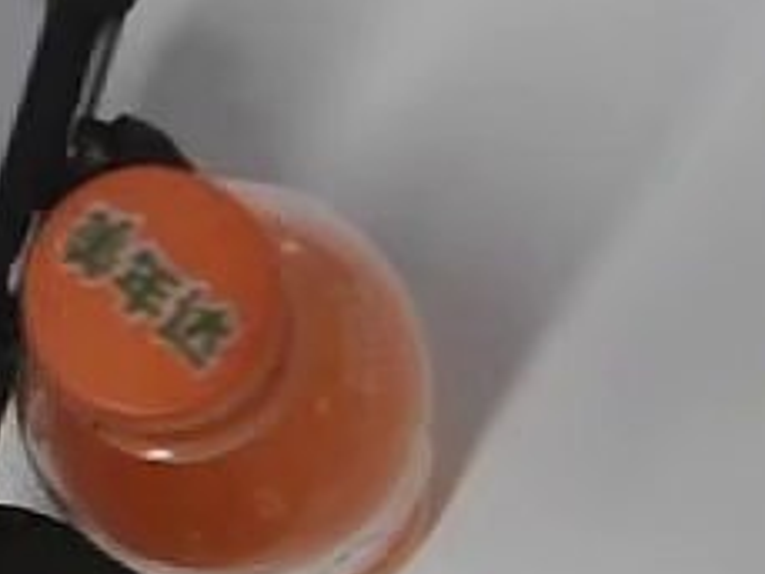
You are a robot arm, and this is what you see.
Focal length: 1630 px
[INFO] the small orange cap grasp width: 2.9 cm
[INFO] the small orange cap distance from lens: 18.0 cm
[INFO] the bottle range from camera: 18.1 cm
